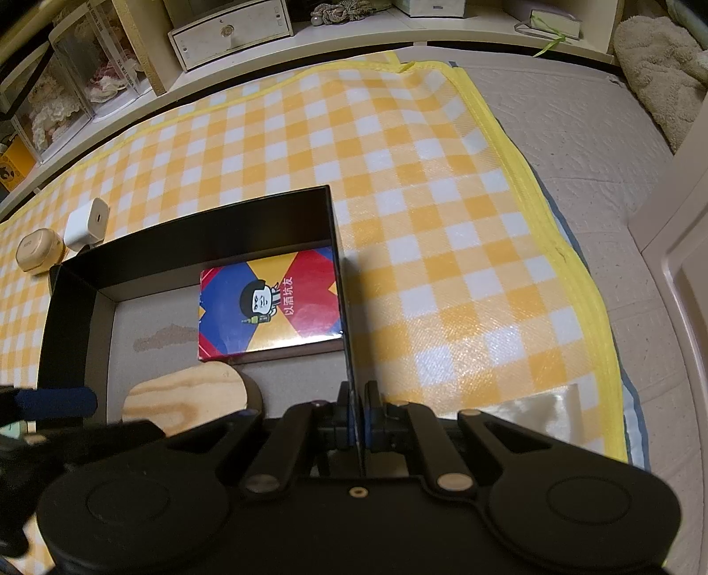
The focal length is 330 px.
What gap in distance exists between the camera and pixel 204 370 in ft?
0.553

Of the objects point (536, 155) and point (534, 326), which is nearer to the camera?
point (534, 326)

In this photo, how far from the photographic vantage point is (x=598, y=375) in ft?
0.478

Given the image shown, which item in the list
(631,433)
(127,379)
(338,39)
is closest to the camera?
(631,433)

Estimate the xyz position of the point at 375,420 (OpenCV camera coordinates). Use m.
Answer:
(0.004, 0.037, 0.103)

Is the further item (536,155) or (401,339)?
(536,155)

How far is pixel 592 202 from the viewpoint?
23.6cm

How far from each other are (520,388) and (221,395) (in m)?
0.159

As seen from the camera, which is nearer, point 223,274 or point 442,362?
point 442,362

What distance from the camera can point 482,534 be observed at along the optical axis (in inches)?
1.61

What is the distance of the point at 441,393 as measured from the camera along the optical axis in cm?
16.6

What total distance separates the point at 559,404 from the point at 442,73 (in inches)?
10.84

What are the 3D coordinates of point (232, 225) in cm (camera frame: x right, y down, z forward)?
(-7.2, -4.5, 17.0)

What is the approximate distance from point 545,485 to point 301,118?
0.994 feet

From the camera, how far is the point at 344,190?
22.9 cm

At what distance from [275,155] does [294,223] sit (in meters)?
0.113

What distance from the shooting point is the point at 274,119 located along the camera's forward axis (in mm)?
262

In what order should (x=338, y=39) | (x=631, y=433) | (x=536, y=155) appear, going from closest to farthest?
(x=631, y=433), (x=536, y=155), (x=338, y=39)

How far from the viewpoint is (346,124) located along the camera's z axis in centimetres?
24.6

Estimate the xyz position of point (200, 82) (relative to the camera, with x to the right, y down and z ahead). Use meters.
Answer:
(-0.215, -0.300, 0.325)

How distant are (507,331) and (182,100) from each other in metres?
0.480

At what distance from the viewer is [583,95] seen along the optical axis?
0.961 feet

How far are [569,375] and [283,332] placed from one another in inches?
6.23
